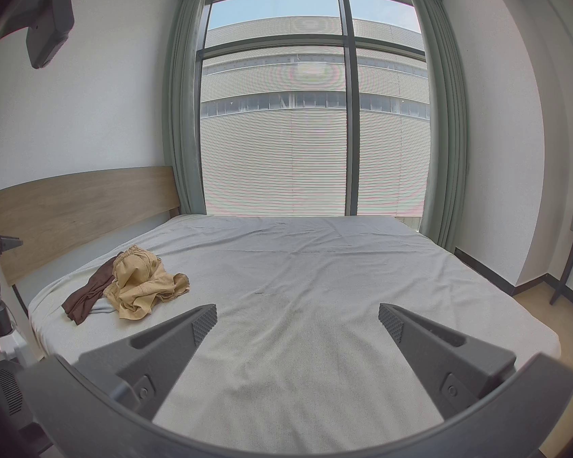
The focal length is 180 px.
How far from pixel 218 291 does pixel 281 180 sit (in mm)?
1176

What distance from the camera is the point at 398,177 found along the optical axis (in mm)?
1334

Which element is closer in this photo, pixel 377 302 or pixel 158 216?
pixel 377 302

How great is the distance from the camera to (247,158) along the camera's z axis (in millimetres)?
1500

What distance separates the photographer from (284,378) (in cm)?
29.5

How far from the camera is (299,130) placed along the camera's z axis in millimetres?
1395

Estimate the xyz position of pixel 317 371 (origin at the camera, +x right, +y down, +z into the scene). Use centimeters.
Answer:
(5.9, 29.5, 30.3)

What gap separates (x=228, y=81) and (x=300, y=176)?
117.0 centimetres

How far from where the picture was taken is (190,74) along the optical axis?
111.3 centimetres

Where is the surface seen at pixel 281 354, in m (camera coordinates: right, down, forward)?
(-0.014, 0.283, 0.350)

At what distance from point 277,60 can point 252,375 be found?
204.1 centimetres

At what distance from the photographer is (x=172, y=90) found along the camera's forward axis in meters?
1.151

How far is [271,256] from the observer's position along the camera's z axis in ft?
2.632

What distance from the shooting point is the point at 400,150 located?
1257 mm

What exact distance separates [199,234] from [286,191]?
0.834m

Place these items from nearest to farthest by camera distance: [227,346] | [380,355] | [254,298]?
[380,355]
[227,346]
[254,298]

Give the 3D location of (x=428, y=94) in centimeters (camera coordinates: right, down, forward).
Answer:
(130.6, -122.8, 104.3)

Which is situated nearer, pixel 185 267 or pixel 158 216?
pixel 185 267

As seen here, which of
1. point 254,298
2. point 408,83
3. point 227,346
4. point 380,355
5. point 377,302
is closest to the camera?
point 380,355

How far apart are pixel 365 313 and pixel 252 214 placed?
137.3 centimetres

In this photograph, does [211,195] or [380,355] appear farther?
[211,195]

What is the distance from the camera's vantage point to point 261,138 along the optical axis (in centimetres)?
143.8

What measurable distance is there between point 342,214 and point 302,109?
3.366 ft
